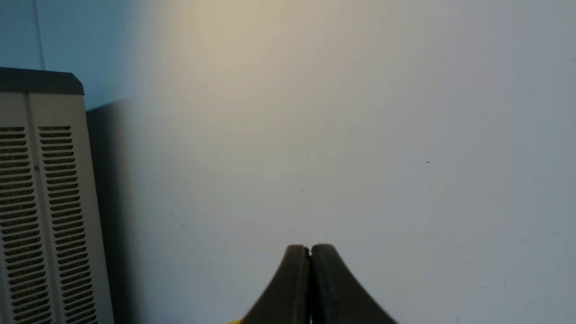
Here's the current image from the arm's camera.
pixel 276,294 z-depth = 0.087 m
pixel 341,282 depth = 0.090 m
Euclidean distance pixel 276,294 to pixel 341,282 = 0.014 m
